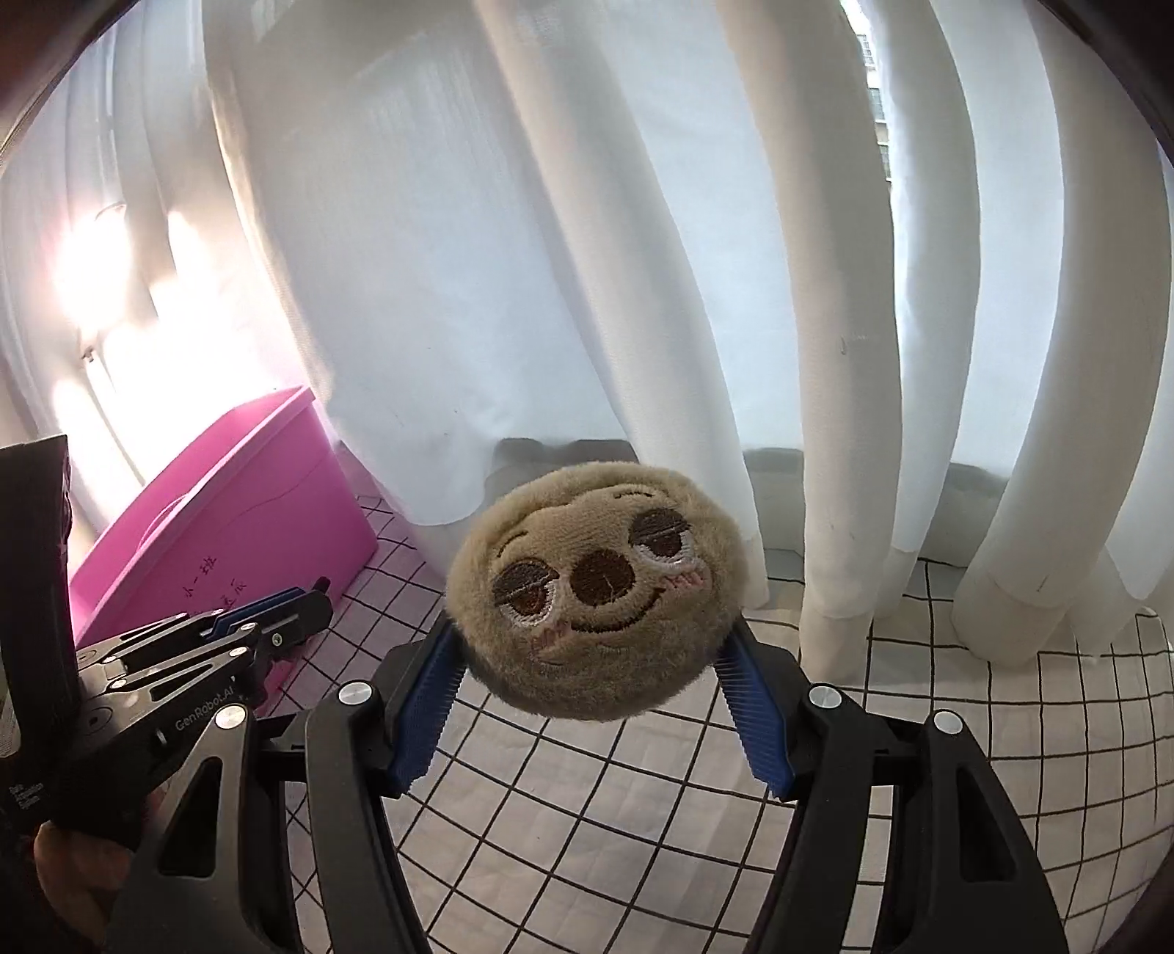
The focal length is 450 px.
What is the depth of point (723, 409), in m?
0.22
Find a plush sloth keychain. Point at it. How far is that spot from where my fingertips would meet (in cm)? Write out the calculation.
Where the fingertips would meet: at (591, 625), depth ≈ 12.9 cm
Plush sloth keychain: at (599, 588), depth ≈ 9.7 cm
Ahead = object depth − fingertip depth = 9.7 − 12.9 = -3.2 cm
Right of the fingertips ≈ 0.1 cm
Down from the fingertips ≈ -1.8 cm
Total distance = √(ahead² + right² + down²) = √((-3.2)² + 0.1² + (-1.8)²) = 3.7 cm
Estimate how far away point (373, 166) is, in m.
0.22
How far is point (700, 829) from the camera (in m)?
0.18
